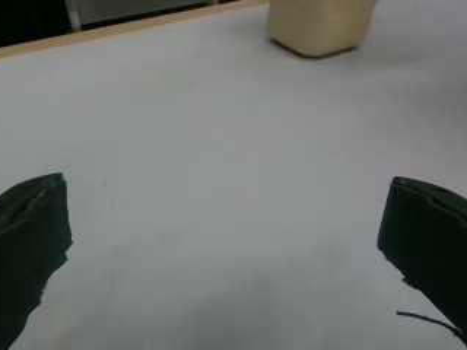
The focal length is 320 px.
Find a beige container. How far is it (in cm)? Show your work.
Location: (320, 26)
Edges: (267, 28), (368, 28)
Size in the image = 368 - 267 = 101 px
True size ≈ 9.7 cm
Distance from the camera = focal length · true size / size in the image = 320 · 9.7 / 101 = 30.7 cm
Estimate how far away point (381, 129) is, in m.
0.227
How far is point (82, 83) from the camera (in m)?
0.291
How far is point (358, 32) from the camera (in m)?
0.309
